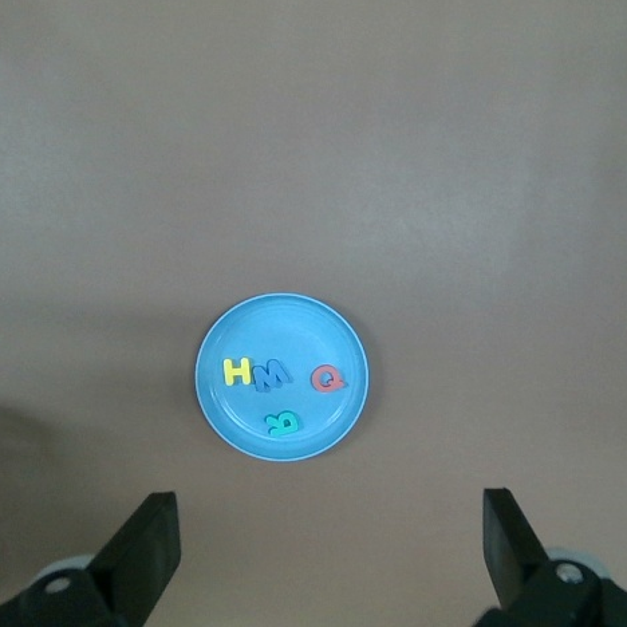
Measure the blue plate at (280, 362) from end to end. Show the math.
True span: about 19.8 cm
Edge pixels: (196, 377), (367, 377)
Span in the image = 367 - 196 = 171 px
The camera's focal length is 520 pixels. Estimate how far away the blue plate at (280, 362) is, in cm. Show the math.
Distance = focal length * true span / span in the image = 520 * 19.8 / 171 = 60.2 cm
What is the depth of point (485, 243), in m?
0.616
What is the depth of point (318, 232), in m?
0.604
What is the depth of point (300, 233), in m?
0.604
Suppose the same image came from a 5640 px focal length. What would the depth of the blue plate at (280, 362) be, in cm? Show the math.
Distance = focal length * true span / span in the image = 5640 * 19.8 / 171 = 653.1 cm
